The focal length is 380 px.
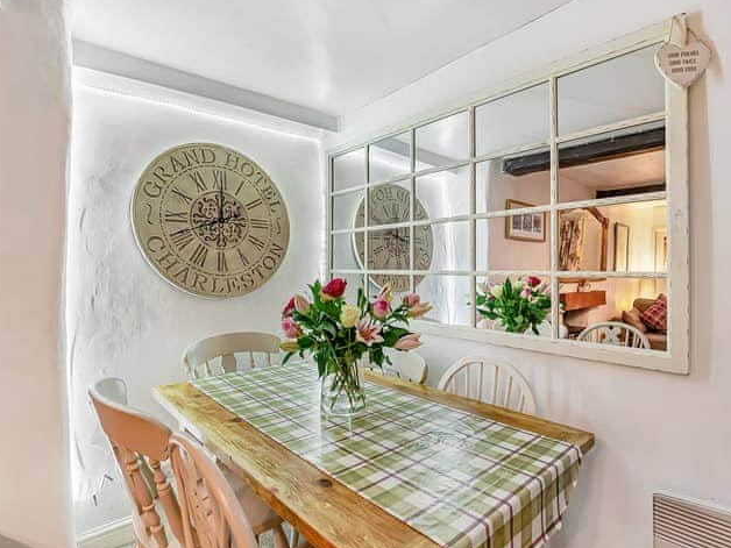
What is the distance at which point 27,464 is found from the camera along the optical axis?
3.84 feet

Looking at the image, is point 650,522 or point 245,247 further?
point 245,247

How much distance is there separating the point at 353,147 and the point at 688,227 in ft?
5.72

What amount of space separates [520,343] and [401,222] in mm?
916

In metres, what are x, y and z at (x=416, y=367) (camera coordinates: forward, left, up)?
(1.78, -0.24, -0.43)

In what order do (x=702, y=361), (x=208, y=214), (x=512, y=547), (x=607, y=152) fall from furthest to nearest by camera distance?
(x=208, y=214), (x=607, y=152), (x=702, y=361), (x=512, y=547)

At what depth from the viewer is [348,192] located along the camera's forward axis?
2.44m

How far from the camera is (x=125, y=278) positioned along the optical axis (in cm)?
186

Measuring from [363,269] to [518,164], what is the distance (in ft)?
3.57

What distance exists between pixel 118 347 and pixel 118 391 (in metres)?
0.84

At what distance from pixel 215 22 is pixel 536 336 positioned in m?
1.78

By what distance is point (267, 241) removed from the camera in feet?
7.56

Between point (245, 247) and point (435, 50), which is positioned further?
point (245, 247)

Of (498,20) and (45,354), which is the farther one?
(498,20)

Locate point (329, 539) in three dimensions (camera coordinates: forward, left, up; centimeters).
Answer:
(75, 7, -52)

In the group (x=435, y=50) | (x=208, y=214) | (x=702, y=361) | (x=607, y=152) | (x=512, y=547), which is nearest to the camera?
(x=512, y=547)

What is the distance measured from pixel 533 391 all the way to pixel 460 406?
30cm

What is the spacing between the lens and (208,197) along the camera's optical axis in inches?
82.3

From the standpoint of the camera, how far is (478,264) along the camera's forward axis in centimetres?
170

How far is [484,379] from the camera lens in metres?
1.67

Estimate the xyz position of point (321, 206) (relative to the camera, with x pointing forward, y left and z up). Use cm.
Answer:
(260, 30, 46)

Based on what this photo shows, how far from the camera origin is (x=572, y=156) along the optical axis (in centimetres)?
139

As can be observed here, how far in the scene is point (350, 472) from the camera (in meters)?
0.97
